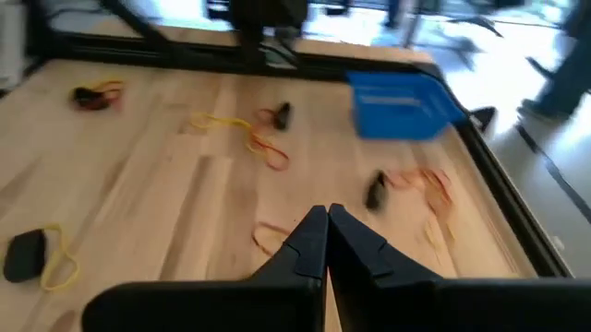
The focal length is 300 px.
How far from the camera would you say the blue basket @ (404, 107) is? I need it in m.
About 0.528 metres.
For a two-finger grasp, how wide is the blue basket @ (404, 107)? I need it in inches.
About 6.2 inches.
